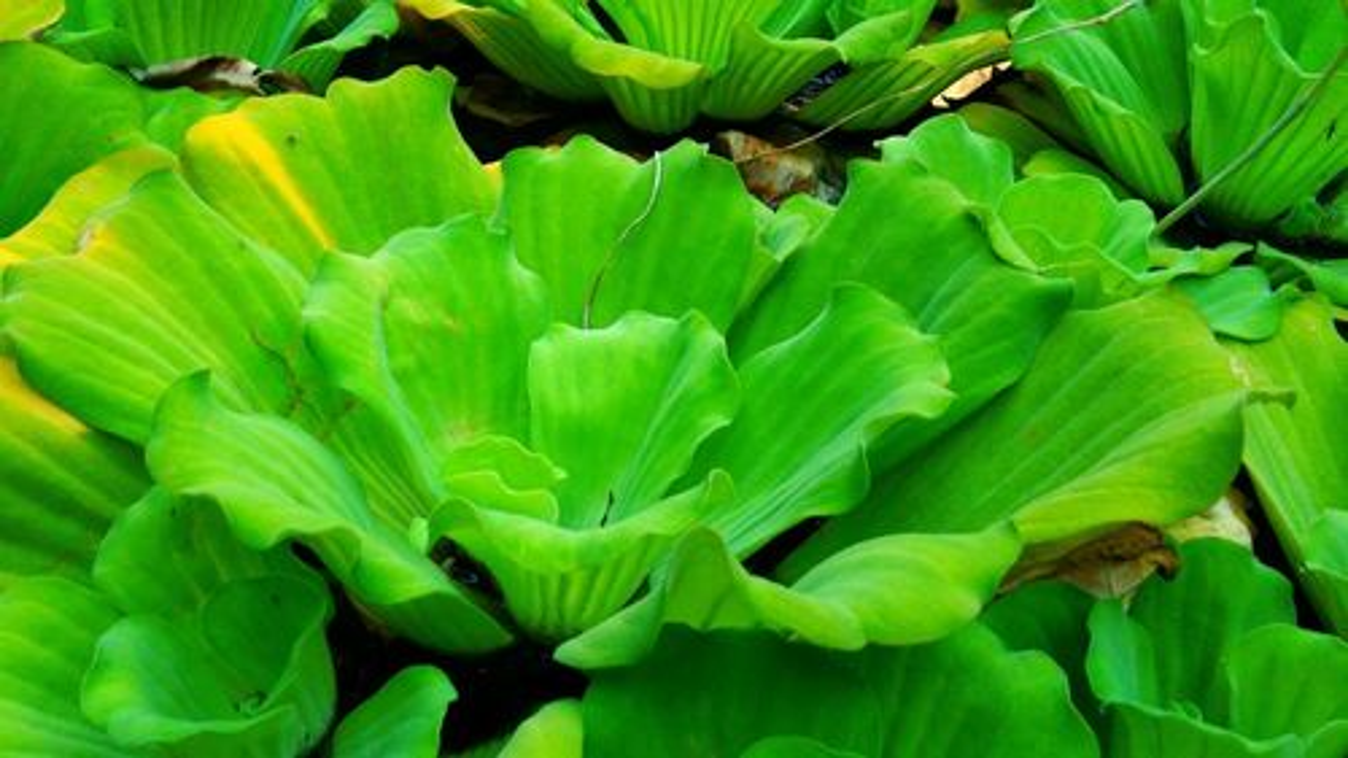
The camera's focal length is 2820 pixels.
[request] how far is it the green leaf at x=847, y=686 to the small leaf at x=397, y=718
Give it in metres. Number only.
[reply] 0.074
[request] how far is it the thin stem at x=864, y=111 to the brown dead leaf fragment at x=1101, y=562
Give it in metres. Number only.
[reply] 0.216
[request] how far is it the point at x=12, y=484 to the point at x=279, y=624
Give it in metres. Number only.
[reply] 0.066
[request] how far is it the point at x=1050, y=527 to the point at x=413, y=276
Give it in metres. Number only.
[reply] 0.127
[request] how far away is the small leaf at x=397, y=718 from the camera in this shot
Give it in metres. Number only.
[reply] 0.455
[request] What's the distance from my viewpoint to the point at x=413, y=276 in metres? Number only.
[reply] 0.519
